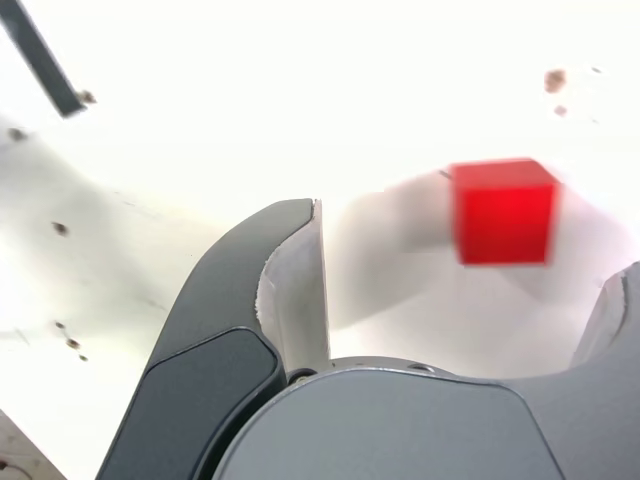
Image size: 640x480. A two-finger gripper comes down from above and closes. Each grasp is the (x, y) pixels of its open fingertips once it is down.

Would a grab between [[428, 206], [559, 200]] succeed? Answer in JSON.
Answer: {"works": true}

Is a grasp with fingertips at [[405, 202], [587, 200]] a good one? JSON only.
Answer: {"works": true}

